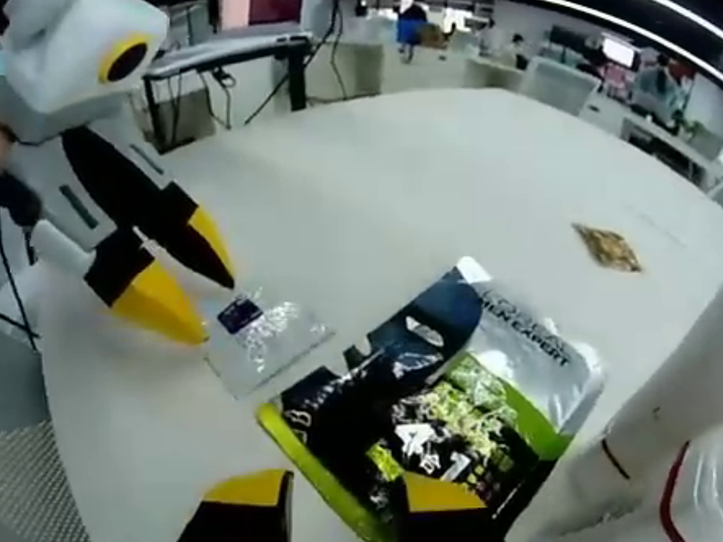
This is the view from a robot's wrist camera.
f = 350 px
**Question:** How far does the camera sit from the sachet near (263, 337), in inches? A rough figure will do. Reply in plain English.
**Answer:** The z-distance from the camera to the sachet near (263, 337) is 7 in.

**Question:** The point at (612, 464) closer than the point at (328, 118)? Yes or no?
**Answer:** yes

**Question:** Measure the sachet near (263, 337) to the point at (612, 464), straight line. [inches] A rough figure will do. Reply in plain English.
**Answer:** The direct distance between the sachet near (263, 337) and the point at (612, 464) works out to 7 in.

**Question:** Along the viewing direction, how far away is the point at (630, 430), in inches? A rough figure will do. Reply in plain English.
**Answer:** The point at (630, 430) is at a depth of 3 in.

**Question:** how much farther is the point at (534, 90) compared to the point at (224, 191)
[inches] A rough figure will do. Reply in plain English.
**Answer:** The front-to-back separation from the point at (224, 191) back to the point at (534, 90) is 42 in.

